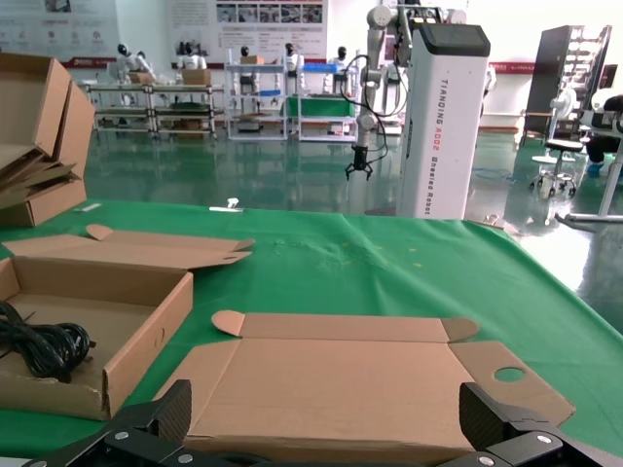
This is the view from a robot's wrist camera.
The spot at pixel (x=105, y=27) vs the spot at pixel (x=19, y=385): is the first one farther from the camera? Answer yes or no. -> Yes
How far back from the lens is the spot at pixel (x=203, y=131)? Roughly is fine. -> The spot at pixel (x=203, y=131) sits 18 ft from the camera.
If I'm looking through this camera, how far away is the spot at pixel (x=361, y=183)? Roughly is fine. -> The spot at pixel (x=361, y=183) lies at roughly 13 ft from the camera.
the depth at the spot at pixel (x=205, y=415)? Roughly is fine. -> Seen from the camera, the spot at pixel (x=205, y=415) lies at a depth of 1 ft.
Please tell me the depth of the spot at pixel (x=321, y=131) as seen from the camera. Roughly is fine. -> In camera coordinates, the spot at pixel (x=321, y=131) has a depth of 20 ft.
Let me know the depth of the spot at pixel (x=462, y=188). Roughly is fine. -> The z-distance from the camera to the spot at pixel (x=462, y=188) is 6 ft.
